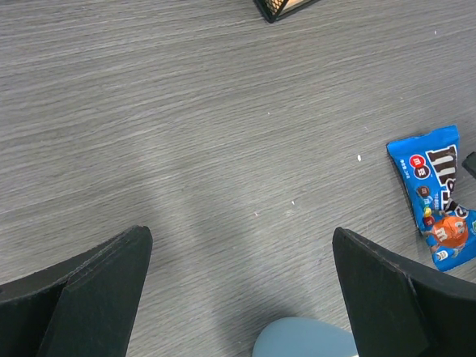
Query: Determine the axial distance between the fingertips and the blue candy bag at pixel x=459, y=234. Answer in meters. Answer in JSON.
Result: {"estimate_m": 0.072}
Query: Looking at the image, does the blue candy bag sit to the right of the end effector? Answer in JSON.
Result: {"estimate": true}
